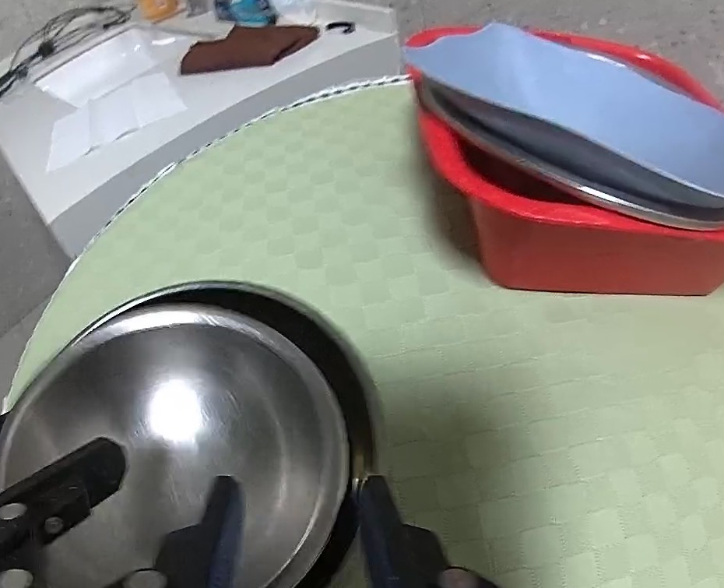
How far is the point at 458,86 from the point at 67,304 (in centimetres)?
24.3

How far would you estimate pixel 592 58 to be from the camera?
25.6cm

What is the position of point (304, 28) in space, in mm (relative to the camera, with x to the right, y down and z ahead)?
(-74, -423, 669)

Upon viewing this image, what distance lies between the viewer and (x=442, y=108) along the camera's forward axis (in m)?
0.199

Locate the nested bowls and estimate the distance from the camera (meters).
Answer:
(182, 431), 0.155 meters

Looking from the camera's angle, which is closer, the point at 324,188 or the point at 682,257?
the point at 682,257

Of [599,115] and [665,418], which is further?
[599,115]

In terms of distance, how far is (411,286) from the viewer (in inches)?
9.41

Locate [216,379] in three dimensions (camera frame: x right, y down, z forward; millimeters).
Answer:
(-49, 29, 156)

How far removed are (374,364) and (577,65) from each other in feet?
0.747

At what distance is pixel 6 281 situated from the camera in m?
1.269

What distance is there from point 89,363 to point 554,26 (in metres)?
0.585

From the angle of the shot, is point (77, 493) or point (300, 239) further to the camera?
point (300, 239)

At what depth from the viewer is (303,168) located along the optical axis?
0.311 metres

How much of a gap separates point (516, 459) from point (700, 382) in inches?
4.40

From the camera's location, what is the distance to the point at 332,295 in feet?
0.782

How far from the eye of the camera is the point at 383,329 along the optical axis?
8.80 inches

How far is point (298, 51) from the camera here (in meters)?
0.642
